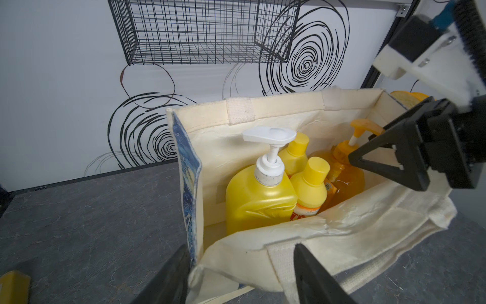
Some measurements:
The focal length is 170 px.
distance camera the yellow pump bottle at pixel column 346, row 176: ~28.3 centimetres
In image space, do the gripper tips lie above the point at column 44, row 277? yes
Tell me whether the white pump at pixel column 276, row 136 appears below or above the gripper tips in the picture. above
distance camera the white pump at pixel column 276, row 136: ~17.4 centimetres
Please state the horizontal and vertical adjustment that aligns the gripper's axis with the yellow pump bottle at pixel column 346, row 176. 17.6 centimetres right, then 7.2 centimetres down
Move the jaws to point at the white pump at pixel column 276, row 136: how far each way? 3.5 centimetres right, then 2.4 centimetres up
